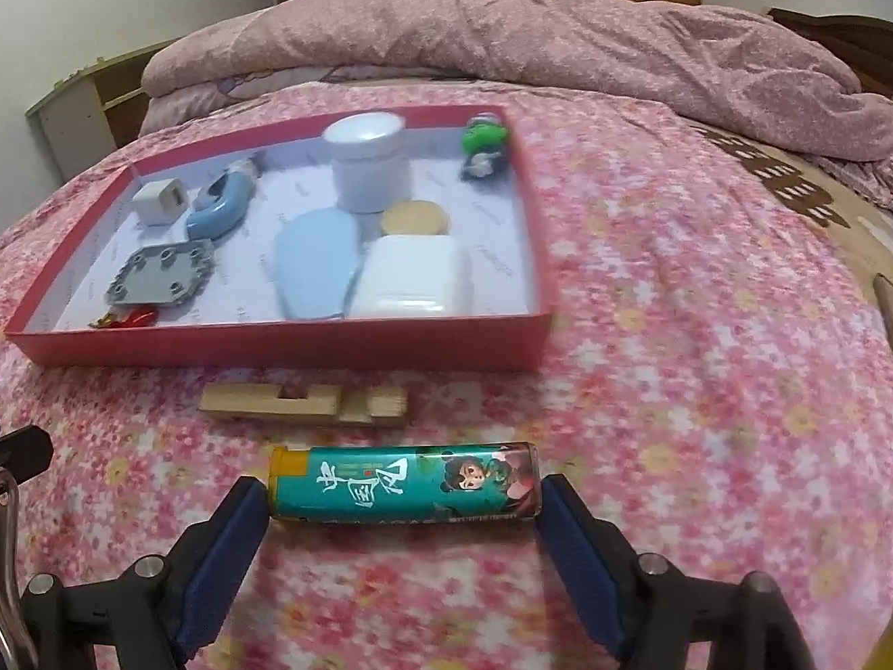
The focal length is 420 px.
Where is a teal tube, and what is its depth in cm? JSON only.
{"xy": [403, 480], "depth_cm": 11.4}
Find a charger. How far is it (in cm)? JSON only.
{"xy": [159, 199], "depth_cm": 21.3}
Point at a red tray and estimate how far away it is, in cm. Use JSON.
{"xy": [282, 341], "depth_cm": 13.6}
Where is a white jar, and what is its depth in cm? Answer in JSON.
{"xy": [366, 166], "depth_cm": 18.2}
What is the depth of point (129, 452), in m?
0.145
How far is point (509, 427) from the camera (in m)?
0.136
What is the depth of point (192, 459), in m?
0.142
